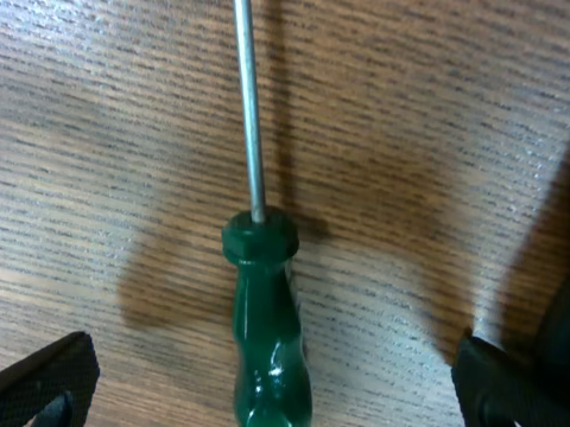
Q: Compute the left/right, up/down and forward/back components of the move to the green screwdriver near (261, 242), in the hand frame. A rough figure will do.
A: Left by 0 centimetres, up by 3 centimetres, back by 0 centimetres
